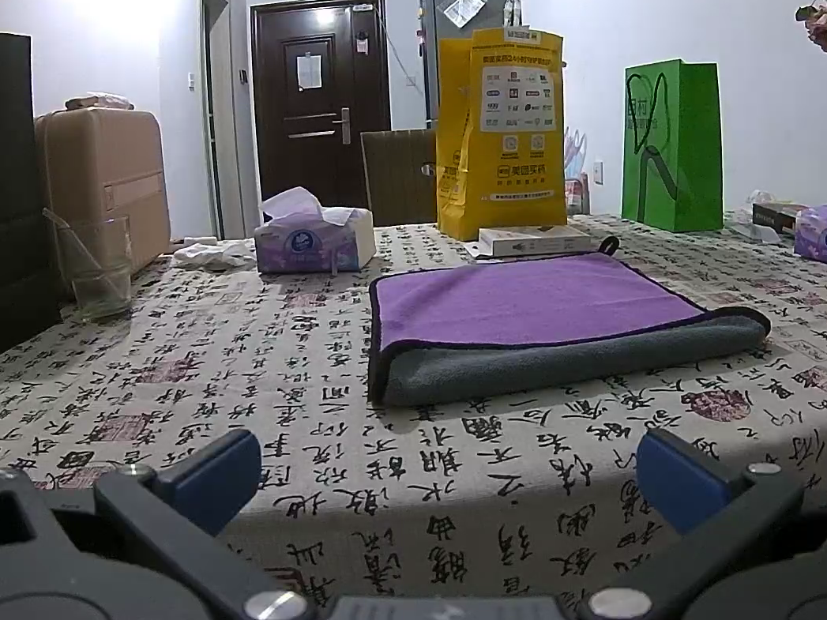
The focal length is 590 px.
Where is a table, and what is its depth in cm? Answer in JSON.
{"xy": [59, 396], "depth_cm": 36.8}
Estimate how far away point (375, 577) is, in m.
0.259
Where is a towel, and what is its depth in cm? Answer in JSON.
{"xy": [547, 321], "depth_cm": 48.3}
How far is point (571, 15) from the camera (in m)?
2.343
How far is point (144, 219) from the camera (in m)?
0.753
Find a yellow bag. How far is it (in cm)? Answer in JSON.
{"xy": [500, 143], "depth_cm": 80.4}
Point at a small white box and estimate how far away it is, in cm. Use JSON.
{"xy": [531, 239], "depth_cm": 73.1}
